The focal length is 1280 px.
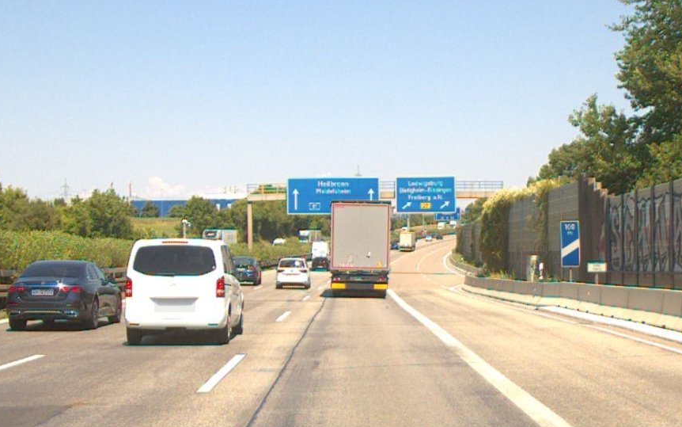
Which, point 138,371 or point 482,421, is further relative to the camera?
point 138,371

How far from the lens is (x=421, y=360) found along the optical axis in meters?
19.7

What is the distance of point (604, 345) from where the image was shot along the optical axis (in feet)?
76.7

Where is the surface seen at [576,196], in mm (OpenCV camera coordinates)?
(9092, -606, 49046)

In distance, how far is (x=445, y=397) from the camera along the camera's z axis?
14.5 metres

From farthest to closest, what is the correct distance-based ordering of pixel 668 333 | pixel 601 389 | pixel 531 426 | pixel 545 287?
pixel 545 287 > pixel 668 333 > pixel 601 389 > pixel 531 426

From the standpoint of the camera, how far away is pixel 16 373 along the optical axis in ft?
58.1

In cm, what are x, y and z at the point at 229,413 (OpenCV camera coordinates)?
(-112, 192, 1285)

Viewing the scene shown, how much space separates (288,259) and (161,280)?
46.1m

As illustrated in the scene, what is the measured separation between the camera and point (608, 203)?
4029cm

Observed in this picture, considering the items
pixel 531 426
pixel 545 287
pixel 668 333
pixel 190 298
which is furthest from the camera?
pixel 545 287

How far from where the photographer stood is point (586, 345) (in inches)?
922

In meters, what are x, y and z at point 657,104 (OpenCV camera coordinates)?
(10.74, -3.53, 43.24)

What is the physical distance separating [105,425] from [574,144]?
37541 mm

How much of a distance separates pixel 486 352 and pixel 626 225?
17.4 meters

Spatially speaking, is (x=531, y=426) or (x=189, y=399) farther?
(x=189, y=399)

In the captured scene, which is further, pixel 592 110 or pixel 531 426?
pixel 592 110

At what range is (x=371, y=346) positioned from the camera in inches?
912

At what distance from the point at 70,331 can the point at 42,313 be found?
1.03 metres

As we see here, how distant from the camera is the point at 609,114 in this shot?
153ft

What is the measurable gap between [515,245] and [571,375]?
4966 cm

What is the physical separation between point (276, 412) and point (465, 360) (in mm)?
7439

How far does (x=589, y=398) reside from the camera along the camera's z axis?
47.5ft
